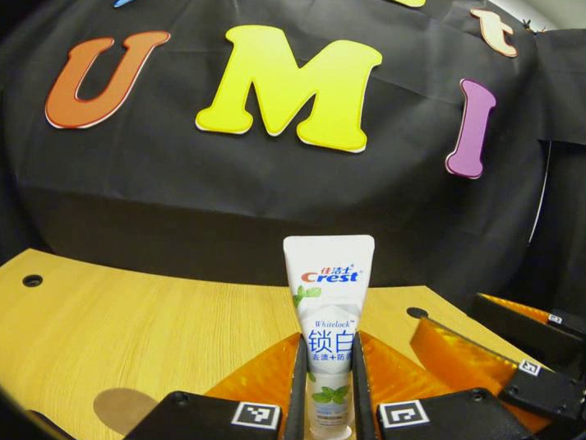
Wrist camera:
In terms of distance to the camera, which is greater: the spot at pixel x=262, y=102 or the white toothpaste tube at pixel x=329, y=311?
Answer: spot at pixel x=262, y=102
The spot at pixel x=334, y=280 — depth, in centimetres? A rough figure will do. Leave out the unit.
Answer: 12
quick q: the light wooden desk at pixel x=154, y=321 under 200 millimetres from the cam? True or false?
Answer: False.
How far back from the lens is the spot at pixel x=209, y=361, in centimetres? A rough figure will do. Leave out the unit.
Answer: 30
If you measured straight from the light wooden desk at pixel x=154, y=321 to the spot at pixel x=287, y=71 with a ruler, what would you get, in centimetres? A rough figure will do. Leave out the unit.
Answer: 56
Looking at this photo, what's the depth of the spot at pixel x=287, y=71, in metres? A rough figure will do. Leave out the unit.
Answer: 0.44
